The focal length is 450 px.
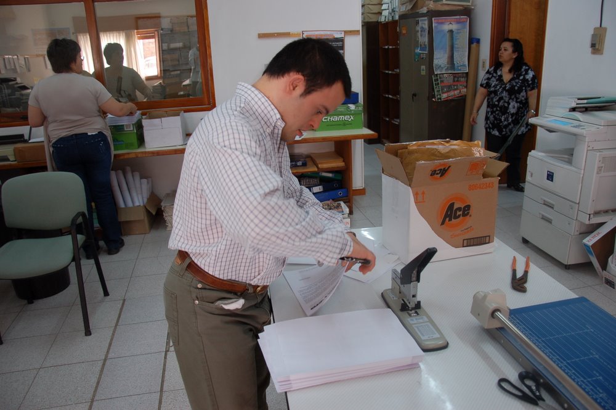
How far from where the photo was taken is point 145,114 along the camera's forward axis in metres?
4.13

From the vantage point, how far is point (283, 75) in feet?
3.54

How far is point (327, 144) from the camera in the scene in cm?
462

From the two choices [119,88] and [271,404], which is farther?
[119,88]

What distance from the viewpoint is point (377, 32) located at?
273 inches

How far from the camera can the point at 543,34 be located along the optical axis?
4301 mm

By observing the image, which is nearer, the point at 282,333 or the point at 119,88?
the point at 282,333

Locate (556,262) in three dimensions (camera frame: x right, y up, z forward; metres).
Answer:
(1.78, -0.41, 3.20)

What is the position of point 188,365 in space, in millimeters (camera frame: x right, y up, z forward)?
(-350, -471, 1308)

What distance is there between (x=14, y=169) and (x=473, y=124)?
15.4 ft

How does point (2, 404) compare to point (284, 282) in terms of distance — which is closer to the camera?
point (284, 282)

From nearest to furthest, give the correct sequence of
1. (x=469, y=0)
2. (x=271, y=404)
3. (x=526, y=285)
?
(x=526, y=285), (x=271, y=404), (x=469, y=0)

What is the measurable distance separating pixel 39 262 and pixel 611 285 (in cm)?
346

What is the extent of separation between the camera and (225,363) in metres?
1.27

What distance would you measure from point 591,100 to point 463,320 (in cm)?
248

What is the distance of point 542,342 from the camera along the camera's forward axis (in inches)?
42.3

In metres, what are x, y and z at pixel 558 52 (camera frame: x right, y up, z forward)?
(2.32, 1.42, 4.13)

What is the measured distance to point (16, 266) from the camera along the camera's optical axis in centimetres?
249

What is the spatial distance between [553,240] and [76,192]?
322cm

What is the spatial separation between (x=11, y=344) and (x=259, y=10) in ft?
10.7

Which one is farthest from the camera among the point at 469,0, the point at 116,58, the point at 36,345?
the point at 469,0

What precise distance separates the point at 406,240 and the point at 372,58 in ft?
20.6

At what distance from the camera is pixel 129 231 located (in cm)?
405
